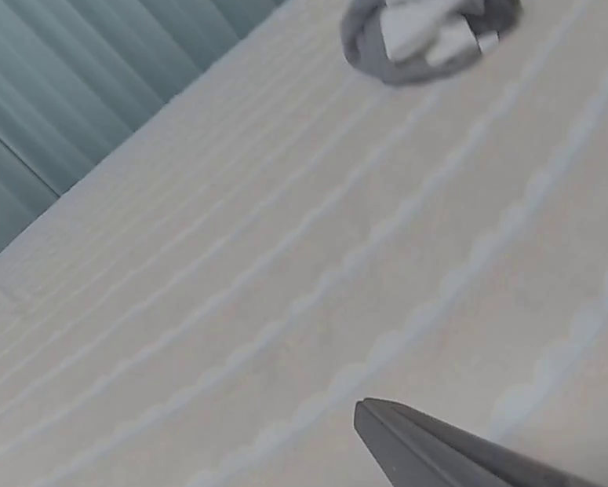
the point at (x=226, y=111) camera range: 74.5 cm
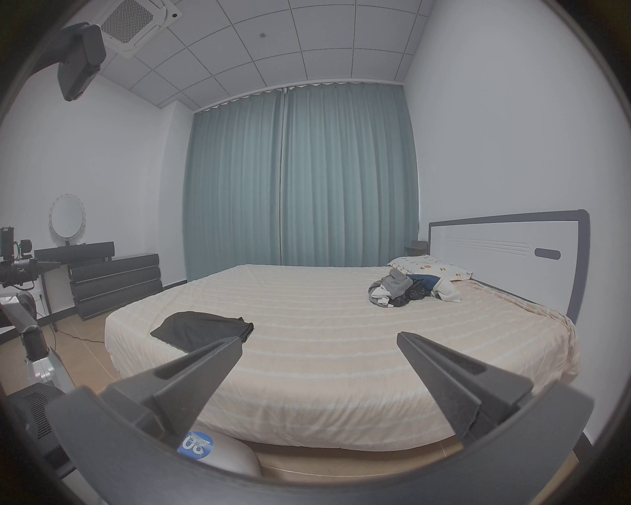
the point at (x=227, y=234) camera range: 216.0 cm
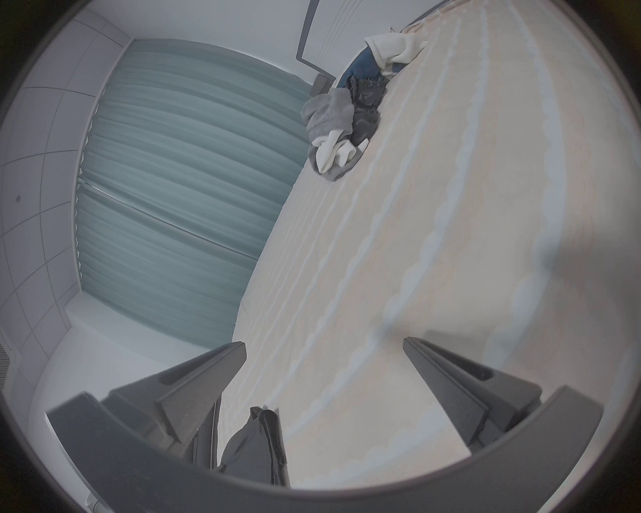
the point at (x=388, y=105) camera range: 27.2 cm
